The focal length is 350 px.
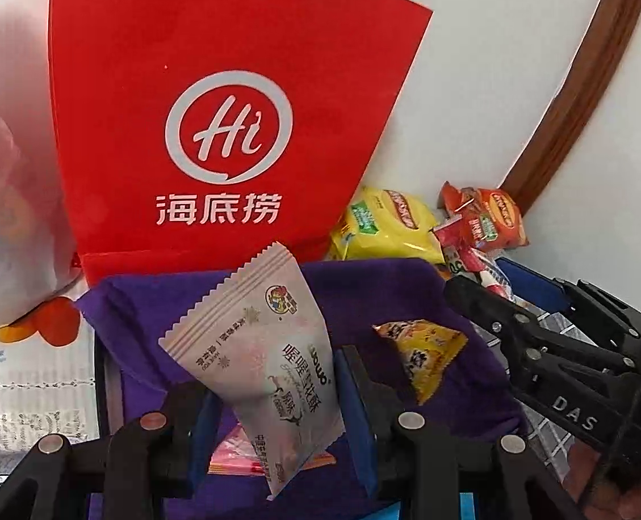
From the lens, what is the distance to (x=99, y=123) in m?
0.163

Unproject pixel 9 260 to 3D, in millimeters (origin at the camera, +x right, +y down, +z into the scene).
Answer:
(-218, -1, 175)

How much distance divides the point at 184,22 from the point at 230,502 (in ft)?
0.932

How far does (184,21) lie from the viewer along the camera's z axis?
0.470 ft

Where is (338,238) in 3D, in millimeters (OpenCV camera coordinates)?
(19, -22, 364)

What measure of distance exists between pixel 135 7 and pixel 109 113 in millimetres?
66

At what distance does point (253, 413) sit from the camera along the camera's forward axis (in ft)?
0.307

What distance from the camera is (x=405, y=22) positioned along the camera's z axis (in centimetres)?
18.4

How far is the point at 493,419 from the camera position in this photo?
0.272m

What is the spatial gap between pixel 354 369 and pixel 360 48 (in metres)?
0.191

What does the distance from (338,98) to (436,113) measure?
0.256 meters

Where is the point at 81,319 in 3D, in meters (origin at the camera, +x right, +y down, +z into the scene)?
(-0.197, 0.050, 0.238)

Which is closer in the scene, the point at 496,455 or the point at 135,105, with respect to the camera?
the point at 496,455

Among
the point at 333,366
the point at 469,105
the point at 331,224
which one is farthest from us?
the point at 469,105

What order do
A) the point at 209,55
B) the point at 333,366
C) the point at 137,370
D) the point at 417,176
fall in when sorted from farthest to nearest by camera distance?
the point at 417,176 → the point at 137,370 → the point at 209,55 → the point at 333,366

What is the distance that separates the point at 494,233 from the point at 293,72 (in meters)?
0.433

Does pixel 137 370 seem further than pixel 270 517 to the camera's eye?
Yes

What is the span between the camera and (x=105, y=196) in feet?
0.662

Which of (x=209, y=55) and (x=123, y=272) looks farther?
(x=123, y=272)

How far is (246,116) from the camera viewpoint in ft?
0.673

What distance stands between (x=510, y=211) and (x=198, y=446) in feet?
2.009

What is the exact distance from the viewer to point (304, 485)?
197 mm

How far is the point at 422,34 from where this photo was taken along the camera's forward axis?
0.193 m
